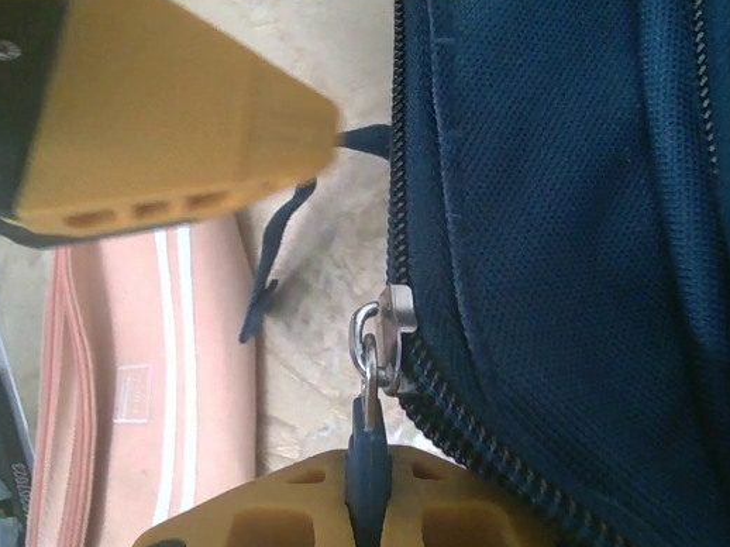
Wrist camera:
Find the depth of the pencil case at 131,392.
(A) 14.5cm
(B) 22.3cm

(B) 22.3cm

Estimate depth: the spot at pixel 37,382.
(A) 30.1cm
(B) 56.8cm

(A) 30.1cm

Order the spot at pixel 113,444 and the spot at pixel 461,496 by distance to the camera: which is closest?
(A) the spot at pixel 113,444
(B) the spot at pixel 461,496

(B) the spot at pixel 461,496

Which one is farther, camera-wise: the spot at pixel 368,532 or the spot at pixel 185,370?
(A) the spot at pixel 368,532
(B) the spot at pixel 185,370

(B) the spot at pixel 185,370

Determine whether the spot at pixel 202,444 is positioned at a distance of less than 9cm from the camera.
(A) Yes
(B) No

(B) No

